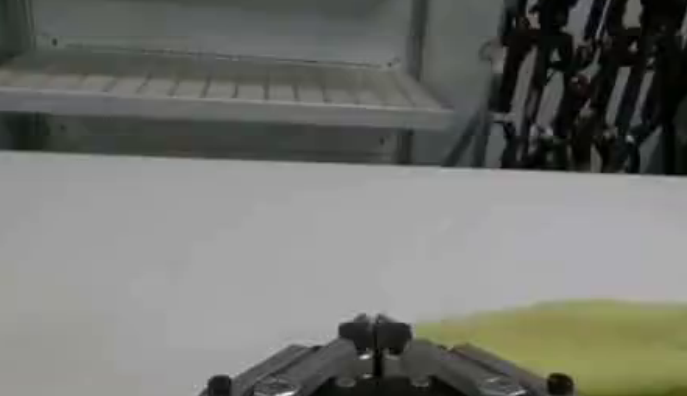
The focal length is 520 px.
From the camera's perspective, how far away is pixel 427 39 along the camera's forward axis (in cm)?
118.3

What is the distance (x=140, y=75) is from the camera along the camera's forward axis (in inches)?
39.51

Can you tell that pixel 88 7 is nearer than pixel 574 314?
No

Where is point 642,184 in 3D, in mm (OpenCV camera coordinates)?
(322, -14, 551)

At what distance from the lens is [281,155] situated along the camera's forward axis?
4.322 ft

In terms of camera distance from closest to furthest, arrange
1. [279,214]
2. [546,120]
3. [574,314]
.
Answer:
[574,314], [279,214], [546,120]

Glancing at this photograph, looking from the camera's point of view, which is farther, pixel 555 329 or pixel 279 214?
pixel 279 214

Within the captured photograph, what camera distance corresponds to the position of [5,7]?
3.530 feet

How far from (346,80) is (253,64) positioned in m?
0.215

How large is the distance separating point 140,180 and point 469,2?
0.741 meters

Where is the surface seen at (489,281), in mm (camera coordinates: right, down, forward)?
(100, 57, 352)

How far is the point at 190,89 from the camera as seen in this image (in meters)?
0.953

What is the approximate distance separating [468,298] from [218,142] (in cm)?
103.6

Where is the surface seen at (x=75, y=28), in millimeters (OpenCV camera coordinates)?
(-598, -377, 1145)

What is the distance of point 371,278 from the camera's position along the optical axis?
0.342 metres

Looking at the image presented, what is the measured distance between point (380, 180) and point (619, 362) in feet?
0.855

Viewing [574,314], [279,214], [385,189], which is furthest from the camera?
[385,189]

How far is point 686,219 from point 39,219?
55.1 centimetres

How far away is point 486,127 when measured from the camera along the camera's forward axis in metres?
0.895

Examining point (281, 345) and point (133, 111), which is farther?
point (133, 111)

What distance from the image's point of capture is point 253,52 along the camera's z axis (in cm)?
122.5

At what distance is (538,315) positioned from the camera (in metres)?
0.313

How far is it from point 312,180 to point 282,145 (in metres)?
0.847
